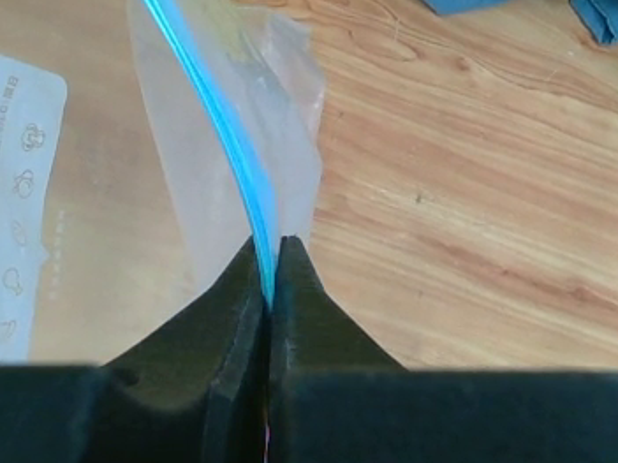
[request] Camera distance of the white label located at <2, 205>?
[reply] roughly 0.328 m
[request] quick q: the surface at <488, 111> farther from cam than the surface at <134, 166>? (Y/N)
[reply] Y
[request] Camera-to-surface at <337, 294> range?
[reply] roughly 0.381 m
